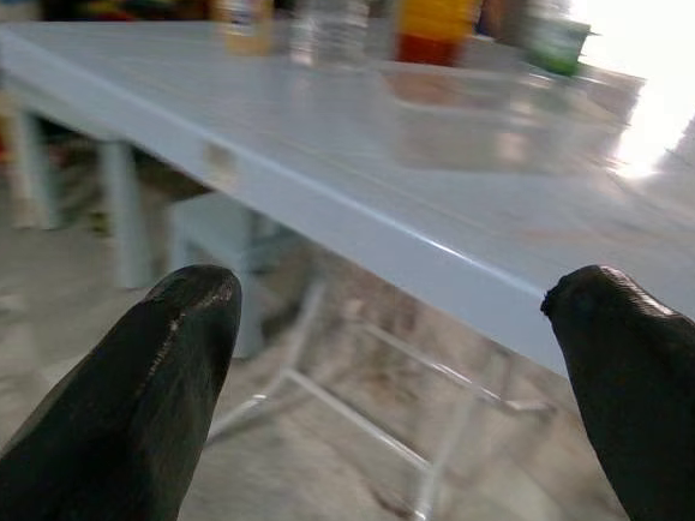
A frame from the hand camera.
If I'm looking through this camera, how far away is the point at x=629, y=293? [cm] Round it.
8 centimetres
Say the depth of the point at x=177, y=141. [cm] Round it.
33 centimetres
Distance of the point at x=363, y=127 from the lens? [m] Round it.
0.36 metres
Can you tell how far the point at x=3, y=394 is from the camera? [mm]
963 millimetres
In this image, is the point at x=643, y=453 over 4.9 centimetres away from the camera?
yes
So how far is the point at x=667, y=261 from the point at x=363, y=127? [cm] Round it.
21 centimetres
